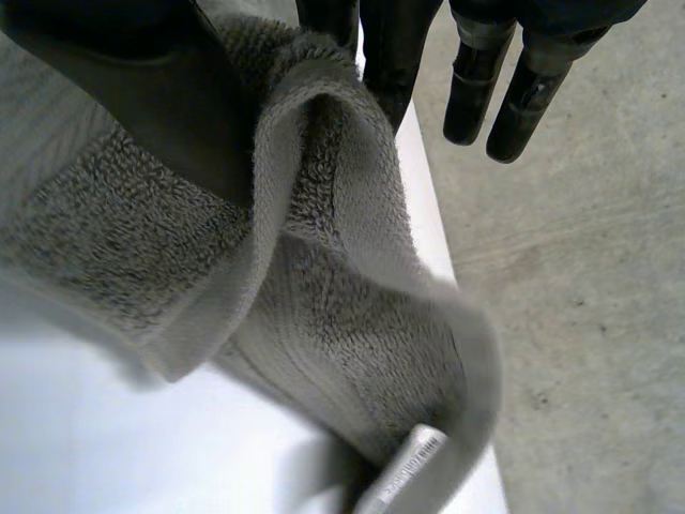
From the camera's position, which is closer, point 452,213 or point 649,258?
point 649,258

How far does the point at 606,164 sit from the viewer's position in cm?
56.0

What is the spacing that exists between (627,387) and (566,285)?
138mm

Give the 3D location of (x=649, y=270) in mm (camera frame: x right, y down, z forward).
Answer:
(381, 21, 513)

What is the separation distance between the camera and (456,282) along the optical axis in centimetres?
63.8

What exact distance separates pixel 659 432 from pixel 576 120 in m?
0.409

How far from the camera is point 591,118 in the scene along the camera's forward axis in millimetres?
580

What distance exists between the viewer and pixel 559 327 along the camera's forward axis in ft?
1.814

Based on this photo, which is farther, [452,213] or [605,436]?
[452,213]

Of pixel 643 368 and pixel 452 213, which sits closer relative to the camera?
pixel 643 368

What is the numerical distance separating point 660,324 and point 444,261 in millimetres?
267

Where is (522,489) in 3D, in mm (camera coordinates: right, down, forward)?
(237, 305, 538)

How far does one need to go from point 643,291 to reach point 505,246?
17.4 cm

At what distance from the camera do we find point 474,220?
641mm

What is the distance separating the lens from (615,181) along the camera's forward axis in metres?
0.550

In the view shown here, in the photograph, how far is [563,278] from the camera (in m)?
0.561

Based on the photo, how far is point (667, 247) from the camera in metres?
0.507

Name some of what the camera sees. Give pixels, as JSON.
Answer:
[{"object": "sewn label", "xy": [412, 472]}]
